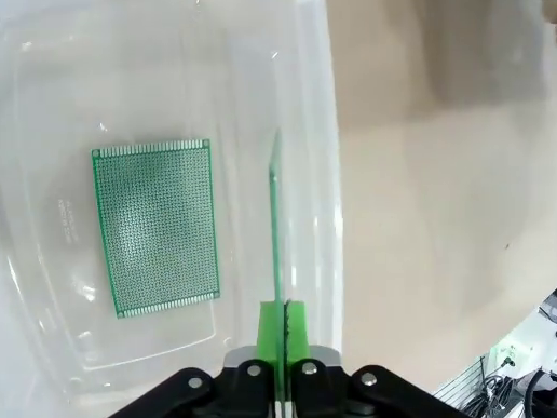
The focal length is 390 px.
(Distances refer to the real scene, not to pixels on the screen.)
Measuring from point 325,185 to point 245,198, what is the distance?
0.325 ft

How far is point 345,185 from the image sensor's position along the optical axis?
0.324 meters

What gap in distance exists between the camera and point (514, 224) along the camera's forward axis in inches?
18.89

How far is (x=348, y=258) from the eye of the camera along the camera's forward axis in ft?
1.130

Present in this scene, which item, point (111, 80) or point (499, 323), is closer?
point (111, 80)

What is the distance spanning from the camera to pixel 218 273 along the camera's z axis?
28.5 cm

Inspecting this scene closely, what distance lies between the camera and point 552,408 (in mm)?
1926

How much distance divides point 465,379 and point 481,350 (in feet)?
1.193

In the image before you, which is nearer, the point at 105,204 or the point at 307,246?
the point at 105,204

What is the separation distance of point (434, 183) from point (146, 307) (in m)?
0.295

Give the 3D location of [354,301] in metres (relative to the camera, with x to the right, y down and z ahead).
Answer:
(0.073, 0.089, 0.361)

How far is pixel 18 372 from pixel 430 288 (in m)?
0.413

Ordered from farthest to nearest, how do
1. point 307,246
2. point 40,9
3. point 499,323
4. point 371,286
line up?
1. point 499,323
2. point 371,286
3. point 307,246
4. point 40,9

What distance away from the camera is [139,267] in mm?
255

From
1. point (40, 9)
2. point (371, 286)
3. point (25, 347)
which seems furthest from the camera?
point (371, 286)

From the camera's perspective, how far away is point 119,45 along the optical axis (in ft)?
0.719

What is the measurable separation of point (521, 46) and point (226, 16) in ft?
1.333

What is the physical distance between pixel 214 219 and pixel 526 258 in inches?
20.04

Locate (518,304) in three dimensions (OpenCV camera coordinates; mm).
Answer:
(400, 160, 552)

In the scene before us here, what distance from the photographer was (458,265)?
429 millimetres

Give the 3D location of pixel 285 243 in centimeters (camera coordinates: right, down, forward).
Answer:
(0.6, 2.8, 31.0)

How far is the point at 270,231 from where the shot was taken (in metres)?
0.299

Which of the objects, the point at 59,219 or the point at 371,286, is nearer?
the point at 59,219
